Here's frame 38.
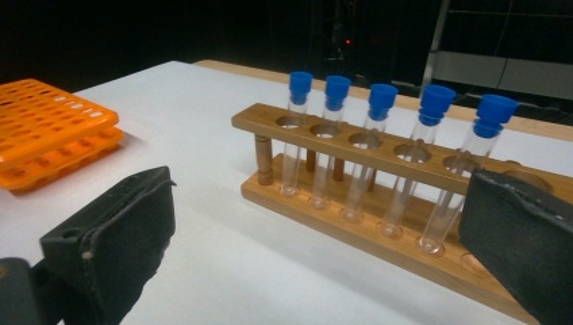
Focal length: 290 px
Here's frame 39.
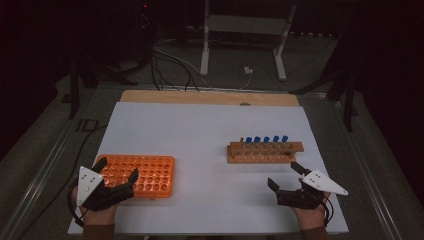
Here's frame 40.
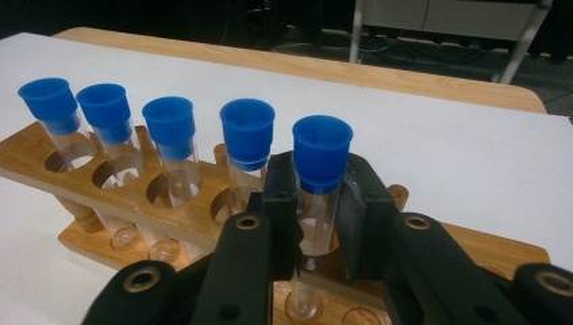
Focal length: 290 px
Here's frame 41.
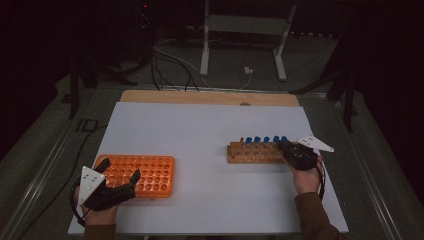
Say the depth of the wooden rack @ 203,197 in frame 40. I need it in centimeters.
11.7 cm.
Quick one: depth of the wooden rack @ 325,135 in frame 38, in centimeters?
20.9 cm.
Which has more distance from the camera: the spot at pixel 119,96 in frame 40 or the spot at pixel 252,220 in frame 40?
The spot at pixel 119,96 in frame 40.
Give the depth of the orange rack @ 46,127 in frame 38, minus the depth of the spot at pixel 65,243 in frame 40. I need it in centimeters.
12.4 cm.
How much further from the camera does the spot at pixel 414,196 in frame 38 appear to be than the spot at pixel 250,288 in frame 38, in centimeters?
7.3 cm.
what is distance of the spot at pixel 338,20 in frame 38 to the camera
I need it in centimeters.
200.3 cm.
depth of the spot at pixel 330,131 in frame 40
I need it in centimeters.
7.1 cm.
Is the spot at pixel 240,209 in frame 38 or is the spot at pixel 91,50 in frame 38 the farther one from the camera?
The spot at pixel 91,50 in frame 38.
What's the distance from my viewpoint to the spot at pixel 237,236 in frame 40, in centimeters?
6.5 cm.
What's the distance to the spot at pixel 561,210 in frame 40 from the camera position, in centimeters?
20.8 cm.
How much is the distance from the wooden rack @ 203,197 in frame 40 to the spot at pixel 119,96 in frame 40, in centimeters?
4.9 cm.
